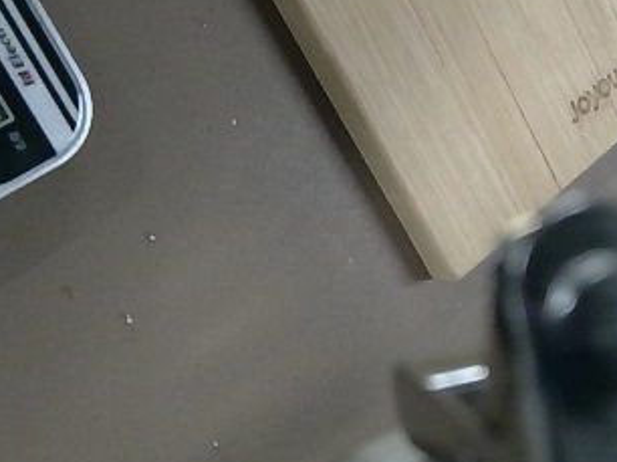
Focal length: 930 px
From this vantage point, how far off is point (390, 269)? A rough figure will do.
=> ~359 mm
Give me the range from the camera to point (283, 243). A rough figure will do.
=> ~338 mm
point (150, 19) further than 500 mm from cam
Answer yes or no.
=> no
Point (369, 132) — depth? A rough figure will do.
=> ~338 mm
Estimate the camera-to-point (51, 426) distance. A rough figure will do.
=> ~304 mm
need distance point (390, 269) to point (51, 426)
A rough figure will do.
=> ~134 mm
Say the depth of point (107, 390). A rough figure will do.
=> ~311 mm
